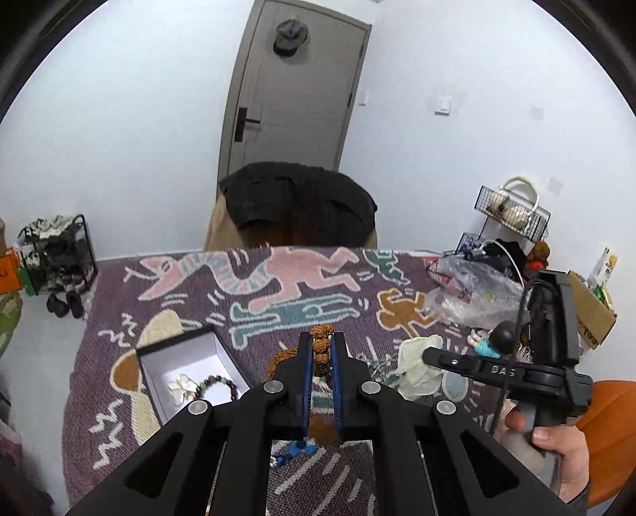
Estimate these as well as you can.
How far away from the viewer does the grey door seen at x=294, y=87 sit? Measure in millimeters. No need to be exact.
1253 millimeters.

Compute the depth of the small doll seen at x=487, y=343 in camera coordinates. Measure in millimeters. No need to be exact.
375 millimeters.

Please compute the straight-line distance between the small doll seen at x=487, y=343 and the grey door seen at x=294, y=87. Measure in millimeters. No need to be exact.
1700 millimeters.

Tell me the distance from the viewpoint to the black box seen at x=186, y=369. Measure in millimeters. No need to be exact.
262 millimeters.

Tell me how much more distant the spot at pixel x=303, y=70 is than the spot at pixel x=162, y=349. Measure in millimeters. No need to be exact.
964 millimeters.

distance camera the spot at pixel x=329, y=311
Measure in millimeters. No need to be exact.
421 millimeters.

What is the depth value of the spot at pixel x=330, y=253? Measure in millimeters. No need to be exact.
534 millimeters.

